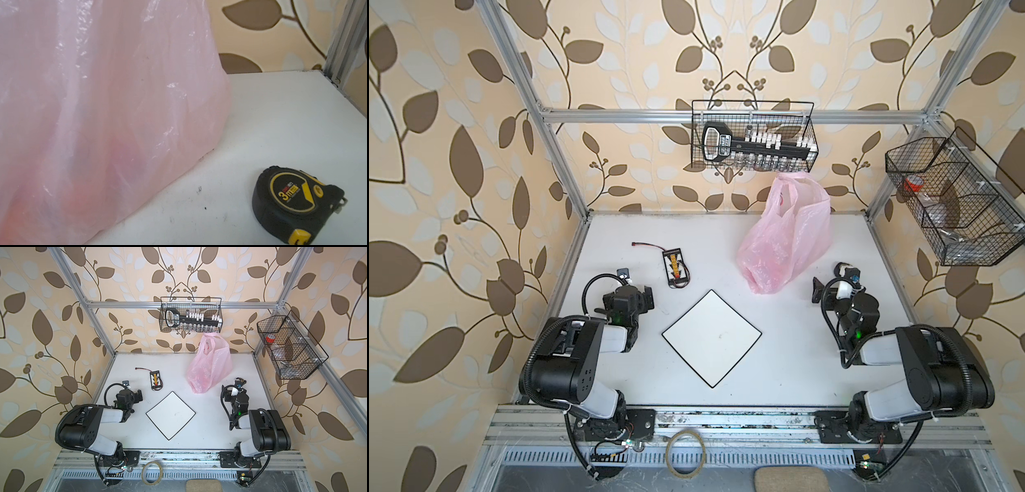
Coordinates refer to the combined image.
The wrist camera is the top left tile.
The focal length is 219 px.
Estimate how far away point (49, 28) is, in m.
0.116
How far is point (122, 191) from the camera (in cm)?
19.1
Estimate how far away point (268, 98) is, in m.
0.365
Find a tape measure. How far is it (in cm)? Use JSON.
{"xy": [293, 203], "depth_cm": 18.2}
